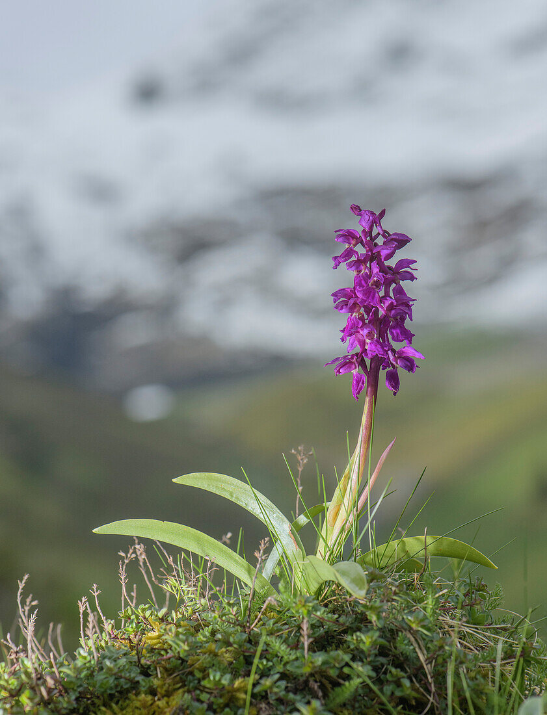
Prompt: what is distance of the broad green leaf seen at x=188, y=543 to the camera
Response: Depth: 27.2 centimeters.

